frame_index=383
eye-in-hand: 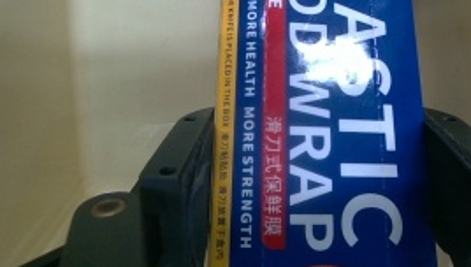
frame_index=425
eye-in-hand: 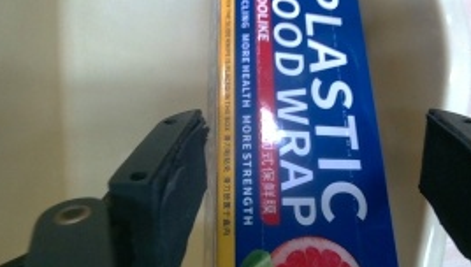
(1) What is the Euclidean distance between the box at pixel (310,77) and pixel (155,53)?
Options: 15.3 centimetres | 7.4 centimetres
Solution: 15.3 centimetres
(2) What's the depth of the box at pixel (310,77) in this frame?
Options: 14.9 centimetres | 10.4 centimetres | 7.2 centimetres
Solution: 10.4 centimetres
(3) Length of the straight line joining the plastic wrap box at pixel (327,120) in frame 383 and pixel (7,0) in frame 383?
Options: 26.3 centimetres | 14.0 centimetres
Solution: 14.0 centimetres
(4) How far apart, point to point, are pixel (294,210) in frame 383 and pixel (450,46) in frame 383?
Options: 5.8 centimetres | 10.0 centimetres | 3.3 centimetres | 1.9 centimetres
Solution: 5.8 centimetres
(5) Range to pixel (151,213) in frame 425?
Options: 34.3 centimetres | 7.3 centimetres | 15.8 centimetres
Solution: 7.3 centimetres
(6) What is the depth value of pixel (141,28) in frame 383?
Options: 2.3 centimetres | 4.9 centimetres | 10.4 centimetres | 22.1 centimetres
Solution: 22.1 centimetres
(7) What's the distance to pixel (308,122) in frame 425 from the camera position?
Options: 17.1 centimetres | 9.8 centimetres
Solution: 9.8 centimetres
